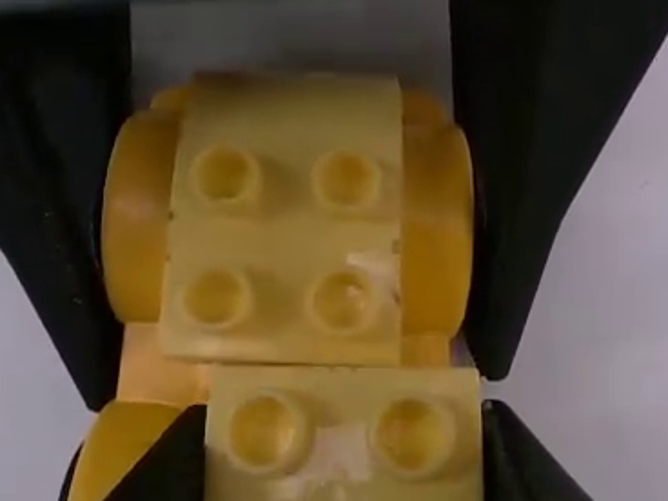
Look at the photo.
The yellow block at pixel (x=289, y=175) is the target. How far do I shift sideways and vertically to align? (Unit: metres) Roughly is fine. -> left 0.01 m, up 0.03 m
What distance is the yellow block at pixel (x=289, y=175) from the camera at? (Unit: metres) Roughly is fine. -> 0.09 m
